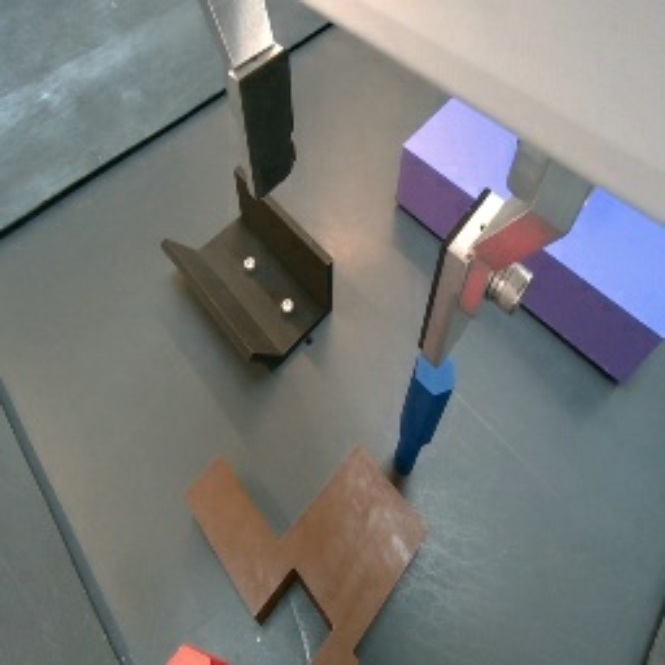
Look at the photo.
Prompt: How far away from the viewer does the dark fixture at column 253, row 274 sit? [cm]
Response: 36.3

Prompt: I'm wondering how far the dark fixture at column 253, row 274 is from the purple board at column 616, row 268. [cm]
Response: 29.3

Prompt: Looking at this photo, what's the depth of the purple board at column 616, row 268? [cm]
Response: 30.7

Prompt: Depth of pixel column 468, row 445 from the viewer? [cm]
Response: 30.2

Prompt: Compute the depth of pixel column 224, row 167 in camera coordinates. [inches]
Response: 17.1

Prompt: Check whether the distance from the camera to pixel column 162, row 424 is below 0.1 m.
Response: no

